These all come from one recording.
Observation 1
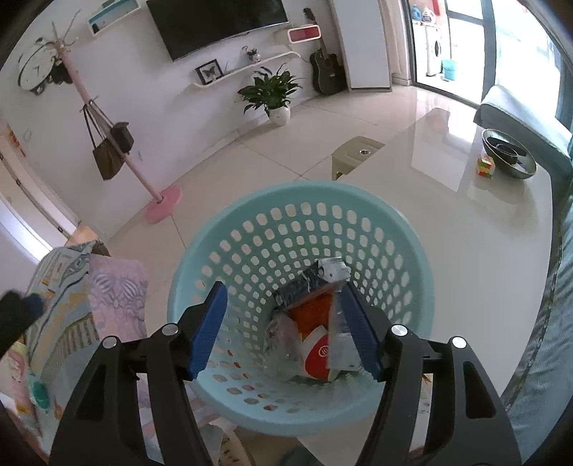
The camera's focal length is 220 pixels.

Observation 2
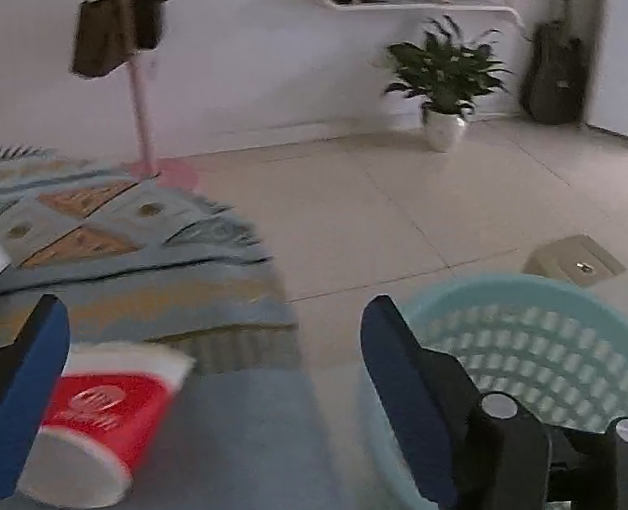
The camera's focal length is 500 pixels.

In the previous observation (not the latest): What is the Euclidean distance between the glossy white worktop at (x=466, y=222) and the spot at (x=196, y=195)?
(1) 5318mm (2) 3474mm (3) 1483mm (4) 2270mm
3
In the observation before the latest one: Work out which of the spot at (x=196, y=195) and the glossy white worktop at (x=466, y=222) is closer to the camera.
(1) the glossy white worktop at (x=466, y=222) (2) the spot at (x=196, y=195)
1
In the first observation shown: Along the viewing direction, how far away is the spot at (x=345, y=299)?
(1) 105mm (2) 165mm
1
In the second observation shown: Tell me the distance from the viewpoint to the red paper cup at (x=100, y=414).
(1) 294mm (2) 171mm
2
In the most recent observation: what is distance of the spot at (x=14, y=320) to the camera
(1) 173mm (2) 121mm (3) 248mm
3
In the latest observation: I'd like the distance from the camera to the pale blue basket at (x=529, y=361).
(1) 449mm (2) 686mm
1
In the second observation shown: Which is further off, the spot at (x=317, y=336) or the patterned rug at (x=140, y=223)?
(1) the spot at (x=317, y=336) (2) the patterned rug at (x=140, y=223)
1
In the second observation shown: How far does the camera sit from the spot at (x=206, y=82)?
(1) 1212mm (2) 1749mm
2
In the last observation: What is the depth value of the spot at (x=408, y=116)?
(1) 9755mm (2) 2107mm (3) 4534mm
2
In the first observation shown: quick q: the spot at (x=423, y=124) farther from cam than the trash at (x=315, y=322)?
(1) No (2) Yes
2
